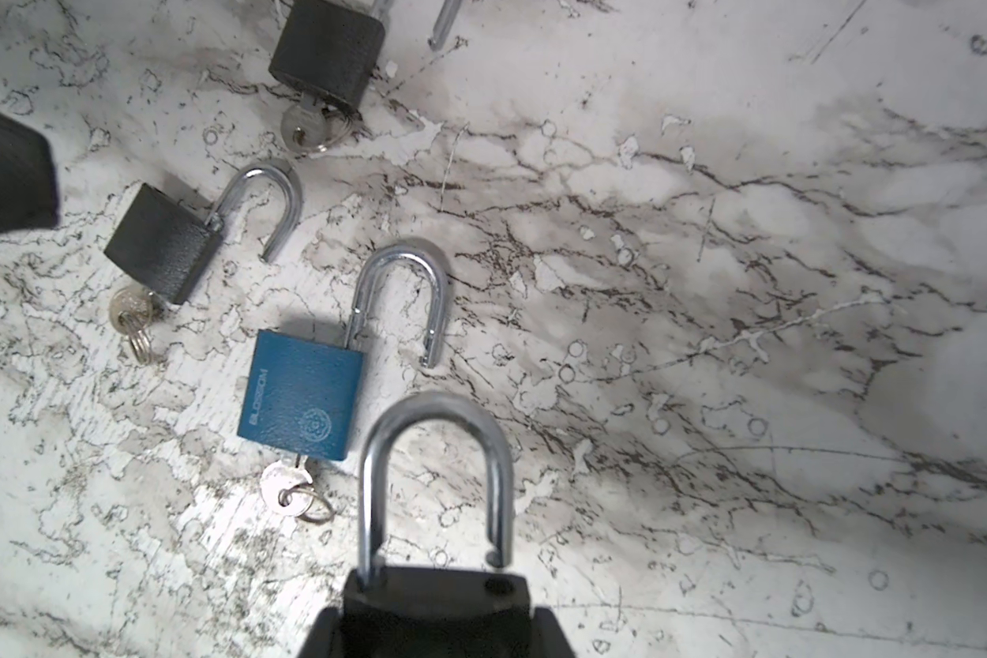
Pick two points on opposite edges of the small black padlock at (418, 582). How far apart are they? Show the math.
Physical size ≈ 3.0 cm
Edges: (347, 582), (525, 582)
Size in pixels = 525 − 347 = 178 px
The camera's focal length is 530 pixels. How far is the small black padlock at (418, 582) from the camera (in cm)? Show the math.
Distance = focal length × physical size / size in pixels = 530 × 3.0 / 178 = 8.9 cm
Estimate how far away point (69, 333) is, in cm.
20.1
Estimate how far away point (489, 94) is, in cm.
18.2
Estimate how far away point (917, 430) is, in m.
0.159
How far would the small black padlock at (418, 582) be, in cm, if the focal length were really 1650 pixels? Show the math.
Distance = focal length × physical size / size in pixels = 1650 × 3.0 / 178 = 27.8 cm
